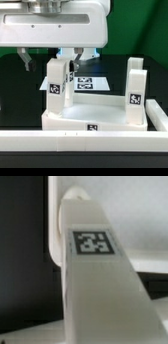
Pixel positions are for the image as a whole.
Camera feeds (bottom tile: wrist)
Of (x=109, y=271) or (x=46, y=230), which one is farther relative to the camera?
(x=46, y=230)

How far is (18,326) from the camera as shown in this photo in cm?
21.8

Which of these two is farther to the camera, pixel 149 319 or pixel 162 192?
pixel 162 192

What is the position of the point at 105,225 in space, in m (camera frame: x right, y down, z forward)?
(0.014, -0.013, 0.125)

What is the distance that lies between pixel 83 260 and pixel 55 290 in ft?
0.416

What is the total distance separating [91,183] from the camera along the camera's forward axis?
0.197 m

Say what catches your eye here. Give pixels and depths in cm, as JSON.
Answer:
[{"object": "close desk leg", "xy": [106, 308], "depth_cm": 7.0}]

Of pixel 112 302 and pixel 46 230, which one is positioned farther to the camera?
pixel 46 230

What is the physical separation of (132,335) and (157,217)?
16.3 centimetres

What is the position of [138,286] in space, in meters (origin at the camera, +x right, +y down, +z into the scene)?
(0.023, 0.006, 0.081)

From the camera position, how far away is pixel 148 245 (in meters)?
0.211

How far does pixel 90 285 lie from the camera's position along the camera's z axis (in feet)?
0.261

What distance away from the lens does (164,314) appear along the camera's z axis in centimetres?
20.3

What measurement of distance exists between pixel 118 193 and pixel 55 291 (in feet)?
0.300

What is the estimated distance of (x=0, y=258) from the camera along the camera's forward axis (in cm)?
20.4

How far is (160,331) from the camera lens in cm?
6.5

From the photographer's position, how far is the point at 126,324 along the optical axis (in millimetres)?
66

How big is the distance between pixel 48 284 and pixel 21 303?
3.4cm
